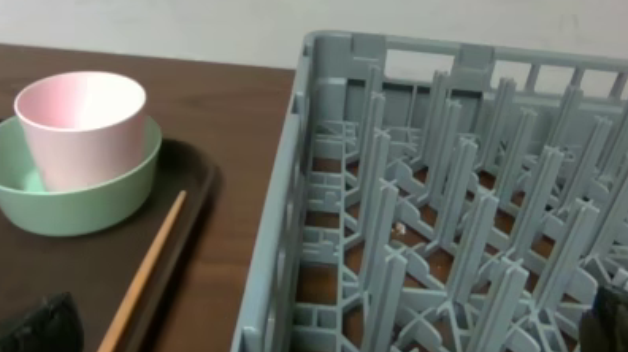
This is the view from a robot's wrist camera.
Measured sideways from the fingers, the position of the cup is 6.6 inches left.
Only counting the approach direction, the cup is forward of the fingertip plane by 10.0 inches.
